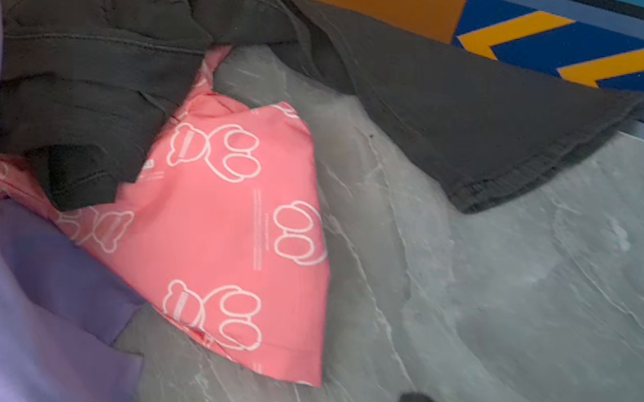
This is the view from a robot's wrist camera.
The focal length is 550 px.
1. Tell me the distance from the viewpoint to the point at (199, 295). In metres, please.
0.377
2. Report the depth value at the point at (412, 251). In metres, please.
0.465
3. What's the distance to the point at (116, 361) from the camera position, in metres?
0.353
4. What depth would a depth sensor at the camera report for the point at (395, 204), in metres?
0.486
